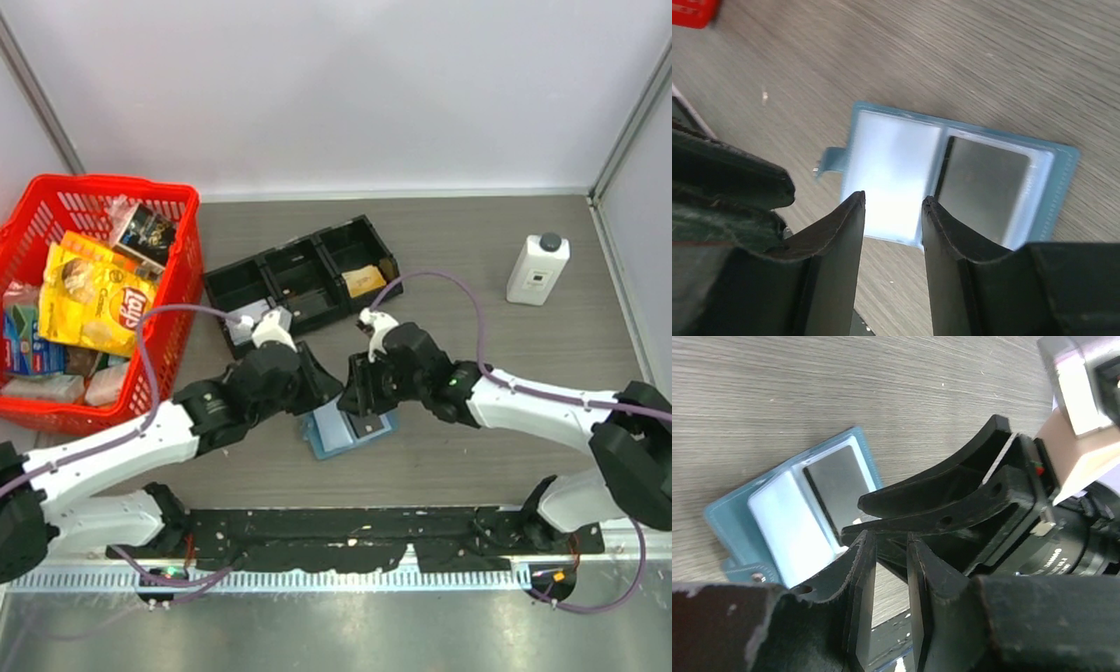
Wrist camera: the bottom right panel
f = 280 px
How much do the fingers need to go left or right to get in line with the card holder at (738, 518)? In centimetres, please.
Left by 11.9 centimetres.

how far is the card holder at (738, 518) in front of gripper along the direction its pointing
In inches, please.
1.9 inches.

